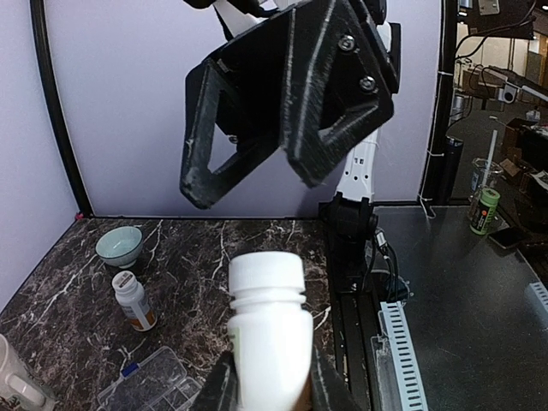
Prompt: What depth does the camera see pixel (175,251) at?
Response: 631 mm.

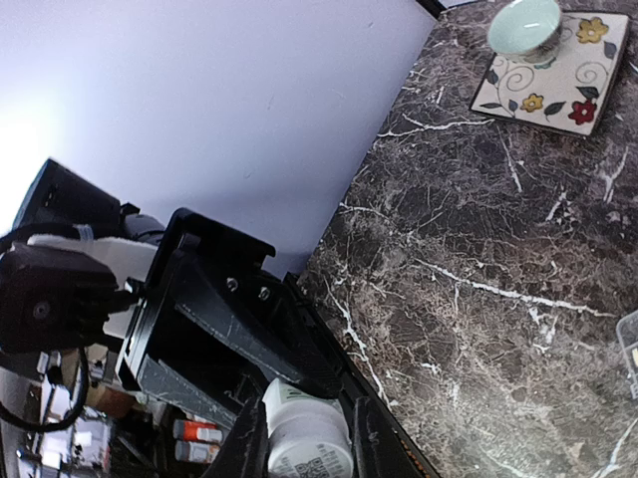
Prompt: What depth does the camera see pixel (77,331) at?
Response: 106 mm.

